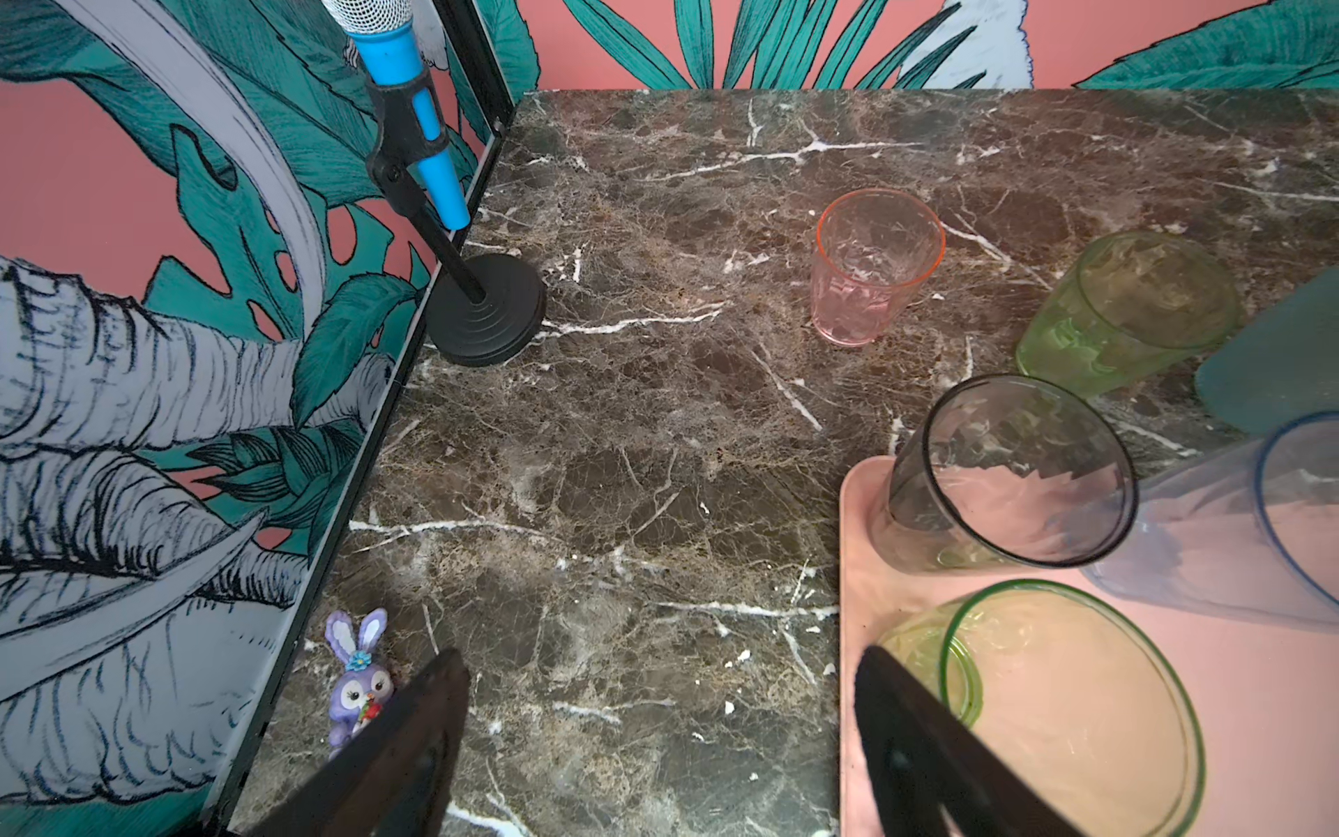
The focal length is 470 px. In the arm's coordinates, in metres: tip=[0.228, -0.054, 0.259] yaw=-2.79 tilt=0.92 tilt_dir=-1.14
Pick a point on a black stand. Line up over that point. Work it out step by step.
Black stand: pixel (485, 309)
Where the gripper would land: (687, 658)
Gap right in the image: about -0.175 m
Gap up in the image: about 0.269 m
Image right, in the arm's axes = (cos(yaw), sin(yaw)) = (cos(-2.79), sin(-2.79)) = (-0.939, -0.344)
Image up, in the arm's axes = (-sin(yaw), cos(yaw)) = (0.344, -0.939)
Move = gap right * image right + gap up * image up = -0.175 * (-0.939, -0.344) + 0.269 * (0.344, -0.939) = (0.257, -0.192) m
Goal = tip + move = (0.228, -0.054) + (0.257, -0.192) = (0.485, -0.246) m
Length of the move = sqrt(0.257^2 + (-0.192)^2) = 0.321 m
Lined up already (within 0.02 m)? 0.321 >= 0.02, so no
